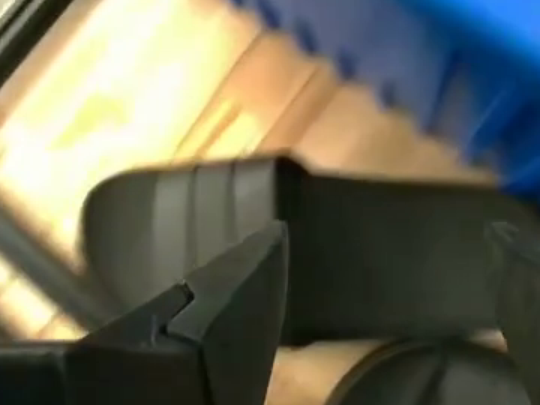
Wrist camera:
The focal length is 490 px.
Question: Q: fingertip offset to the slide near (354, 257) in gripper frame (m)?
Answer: Getting the fingertips onto the slide near (354, 257) requires moving 0.004 m to the left, 0.094 m down and 0.147 m forward.

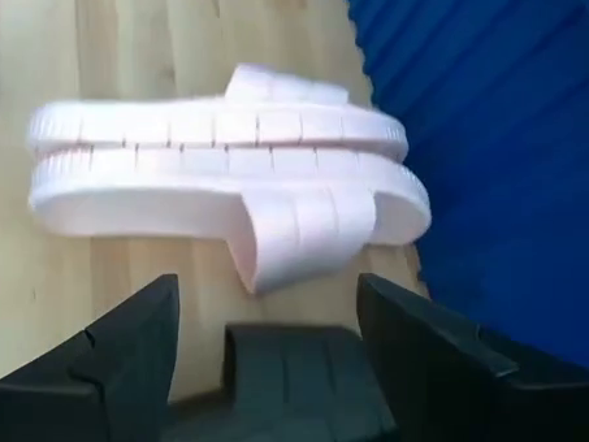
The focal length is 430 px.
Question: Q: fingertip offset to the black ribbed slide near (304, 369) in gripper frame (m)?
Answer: Getting the fingertips onto the black ribbed slide near (304, 369) requires moving 0.020 m to the right, 0.078 m down and 0.062 m forward.

